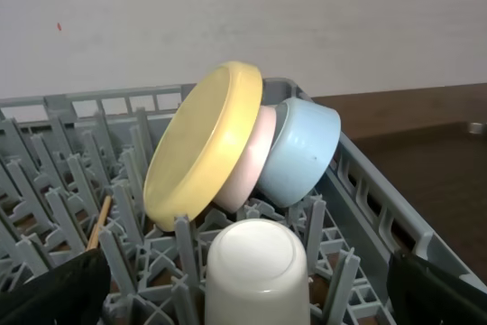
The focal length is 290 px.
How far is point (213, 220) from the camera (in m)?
0.316
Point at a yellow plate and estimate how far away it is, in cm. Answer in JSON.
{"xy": [207, 134], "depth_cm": 22.8}
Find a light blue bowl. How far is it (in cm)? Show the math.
Location: (307, 131)
Endpoints: (287, 205), (312, 103)
Span in pixels = sqrt((312 - 287)^2 + (205 - 103)^2) = 105 px
Actual span ≈ 10.3 cm
Depth = focal length * actual span / span in pixels = 290 * 10.3 / 105 = 28.4 cm
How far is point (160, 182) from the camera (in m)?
0.270
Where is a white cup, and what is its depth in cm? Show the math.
Location: (257, 280)
Endpoints: (206, 272), (306, 272)
Span in pixels = 306 - 206 = 100 px
Actual span ≈ 5.5 cm
Depth = focal length * actual span / span in pixels = 290 * 5.5 / 100 = 15.9 cm
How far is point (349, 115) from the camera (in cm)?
55.4
